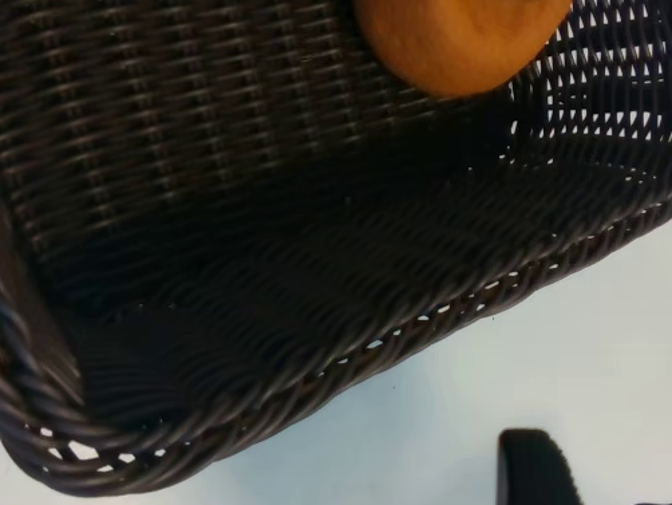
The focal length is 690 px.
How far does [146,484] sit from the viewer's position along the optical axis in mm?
143

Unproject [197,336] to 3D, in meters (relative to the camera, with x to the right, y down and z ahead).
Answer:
(-0.035, 0.022, 0.178)

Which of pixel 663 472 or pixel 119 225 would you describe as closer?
pixel 119 225

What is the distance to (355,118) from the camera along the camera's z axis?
0.23 m

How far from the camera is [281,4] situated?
0.693ft

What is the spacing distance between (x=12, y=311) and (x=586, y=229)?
0.15 metres

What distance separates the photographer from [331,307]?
6.89 inches

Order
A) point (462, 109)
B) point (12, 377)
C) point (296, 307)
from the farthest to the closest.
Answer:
1. point (462, 109)
2. point (296, 307)
3. point (12, 377)

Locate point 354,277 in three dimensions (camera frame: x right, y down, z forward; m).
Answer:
(0.005, 0.007, 0.188)

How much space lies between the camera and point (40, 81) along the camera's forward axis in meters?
0.18

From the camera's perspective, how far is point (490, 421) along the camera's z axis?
0.952 ft

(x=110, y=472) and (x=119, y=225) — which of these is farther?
(x=119, y=225)

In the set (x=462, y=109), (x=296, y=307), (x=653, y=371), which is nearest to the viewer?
(x=296, y=307)

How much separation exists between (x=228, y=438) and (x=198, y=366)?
20 millimetres

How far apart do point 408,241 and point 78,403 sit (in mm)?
103

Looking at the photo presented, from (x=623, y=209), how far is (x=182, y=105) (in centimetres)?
13.1

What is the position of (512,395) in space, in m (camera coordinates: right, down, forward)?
(0.075, 0.061, 0.296)

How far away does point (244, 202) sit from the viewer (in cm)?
21.1

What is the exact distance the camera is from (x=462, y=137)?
10.05 inches

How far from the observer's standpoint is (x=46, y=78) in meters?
0.18

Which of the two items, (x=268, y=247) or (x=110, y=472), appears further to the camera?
(x=268, y=247)

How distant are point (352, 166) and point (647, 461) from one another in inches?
9.82

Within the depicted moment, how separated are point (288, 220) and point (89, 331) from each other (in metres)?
0.07
